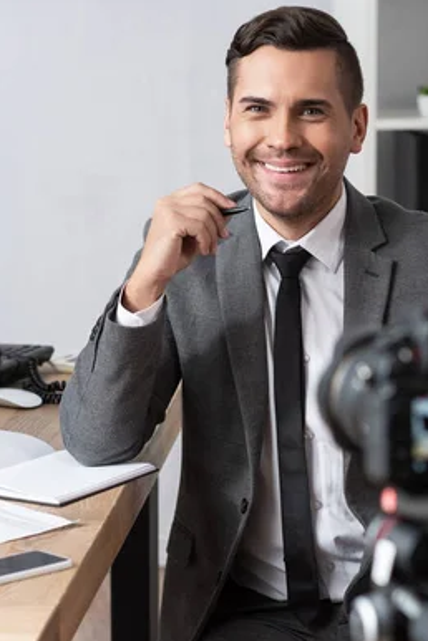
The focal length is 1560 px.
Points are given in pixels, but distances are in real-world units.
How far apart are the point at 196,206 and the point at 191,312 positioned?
163 millimetres

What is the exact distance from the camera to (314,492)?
1980 millimetres

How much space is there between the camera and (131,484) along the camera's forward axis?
1.84m

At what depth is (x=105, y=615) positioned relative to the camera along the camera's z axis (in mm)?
3529

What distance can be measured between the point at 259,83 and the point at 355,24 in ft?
5.22

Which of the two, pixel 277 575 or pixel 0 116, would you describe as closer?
pixel 277 575

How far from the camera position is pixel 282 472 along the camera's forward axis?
6.44 feet

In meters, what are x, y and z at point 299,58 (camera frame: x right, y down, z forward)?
(0.11, -0.33, 1.98)

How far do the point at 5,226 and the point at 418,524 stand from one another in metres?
2.89

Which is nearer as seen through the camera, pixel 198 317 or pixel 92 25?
pixel 198 317

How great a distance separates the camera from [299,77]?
1979 mm

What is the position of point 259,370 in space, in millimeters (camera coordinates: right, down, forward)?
(58, 63, 1974)

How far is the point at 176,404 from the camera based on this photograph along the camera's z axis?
2297 mm

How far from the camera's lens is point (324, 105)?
1994mm

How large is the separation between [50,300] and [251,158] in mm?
1858

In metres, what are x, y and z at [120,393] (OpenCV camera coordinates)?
(-0.11, 0.09, 1.89)

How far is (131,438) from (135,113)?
196 cm

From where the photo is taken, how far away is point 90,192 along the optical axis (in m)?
3.76

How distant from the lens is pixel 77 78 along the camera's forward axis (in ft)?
12.2

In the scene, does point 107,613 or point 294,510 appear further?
point 107,613

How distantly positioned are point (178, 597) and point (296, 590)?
0.16 m
